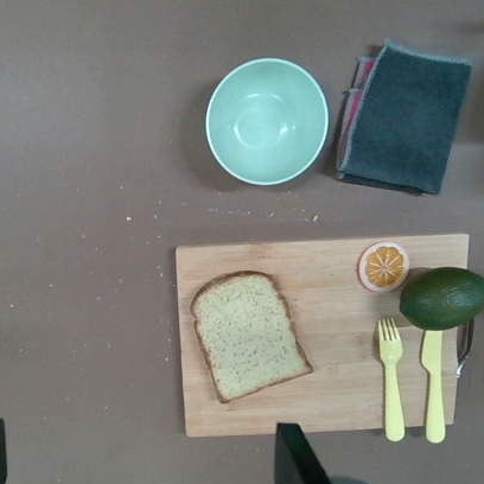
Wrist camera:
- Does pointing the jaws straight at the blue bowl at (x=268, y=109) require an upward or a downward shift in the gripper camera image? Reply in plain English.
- Shift up, then it points at the blue bowl at (x=268, y=109).
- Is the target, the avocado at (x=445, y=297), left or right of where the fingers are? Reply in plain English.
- Right, judging by the image.
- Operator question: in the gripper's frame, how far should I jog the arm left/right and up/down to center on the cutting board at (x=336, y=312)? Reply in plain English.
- In the gripper's own frame, pointing the fingers straight at the cutting board at (x=336, y=312) calls for a shift of 19.9 cm right and 3.5 cm down.
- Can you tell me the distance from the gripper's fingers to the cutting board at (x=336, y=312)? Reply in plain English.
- The cutting board at (x=336, y=312) is 41.2 cm away.
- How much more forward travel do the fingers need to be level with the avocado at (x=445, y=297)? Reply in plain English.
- I'd say 29.5 cm.
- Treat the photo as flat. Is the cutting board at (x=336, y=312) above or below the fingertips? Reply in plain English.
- In the photo, the cutting board at (x=336, y=312) is above the fingertips.
